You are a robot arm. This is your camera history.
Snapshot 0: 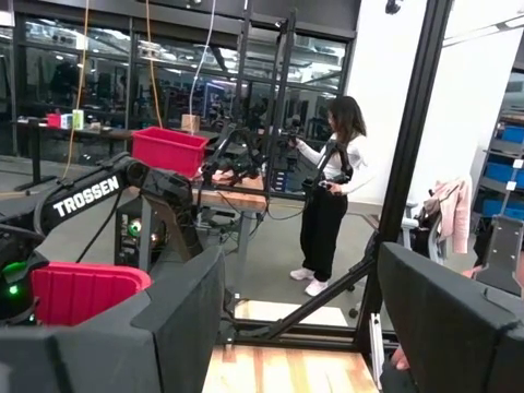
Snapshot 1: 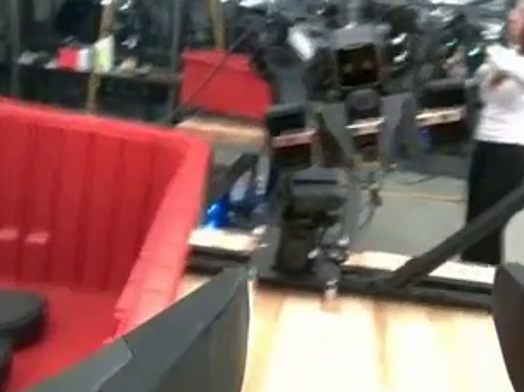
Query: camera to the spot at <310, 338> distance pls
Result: 2.1 feet.
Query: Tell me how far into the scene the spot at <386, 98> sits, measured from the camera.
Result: Estimated at 1.7 feet.
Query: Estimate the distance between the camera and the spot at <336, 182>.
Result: Looks like 2.4 feet.
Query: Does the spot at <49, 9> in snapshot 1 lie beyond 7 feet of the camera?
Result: Yes
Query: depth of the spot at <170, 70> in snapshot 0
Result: 15.6 feet or so.
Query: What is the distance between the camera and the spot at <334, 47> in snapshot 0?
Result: The depth is 16.0 feet.
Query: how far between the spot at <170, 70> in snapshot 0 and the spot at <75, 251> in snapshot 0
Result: About 9.4 feet, straight-line.
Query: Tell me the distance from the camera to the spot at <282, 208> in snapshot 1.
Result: 2.5 feet, roughly.
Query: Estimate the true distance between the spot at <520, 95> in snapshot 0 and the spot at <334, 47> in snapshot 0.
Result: The distance is about 9.0 feet.
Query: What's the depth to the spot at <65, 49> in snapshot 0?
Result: 15.3 feet.
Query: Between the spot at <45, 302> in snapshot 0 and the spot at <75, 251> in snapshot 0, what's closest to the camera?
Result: The spot at <45, 302> in snapshot 0, it seems.
